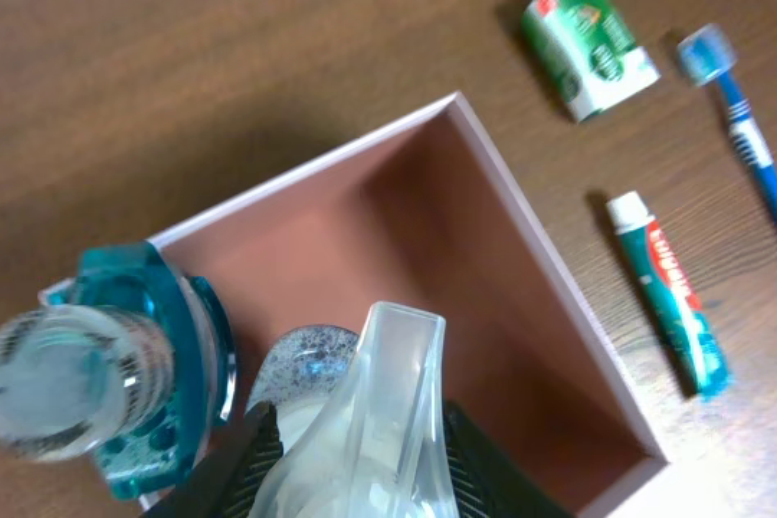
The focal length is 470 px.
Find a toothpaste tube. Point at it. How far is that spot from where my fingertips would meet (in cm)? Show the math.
Where the fingertips would meet: pixel (355, 425), depth ≈ 9.5 cm
Toothpaste tube: pixel (671, 295), depth ≈ 30.1 cm
Forward = object depth - fingertip depth = 30.1 - 9.5 = 20.6 cm
Right of the fingertips ≈ 20.3 cm
Down from the fingertips ≈ -1.1 cm
Straight-line distance = √(forward² + right² + down²) = √(20.6² + 20.3² + (-1.1)²) = 28.9 cm
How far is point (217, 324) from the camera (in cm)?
22.9
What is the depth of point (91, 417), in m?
0.095
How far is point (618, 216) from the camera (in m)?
0.310
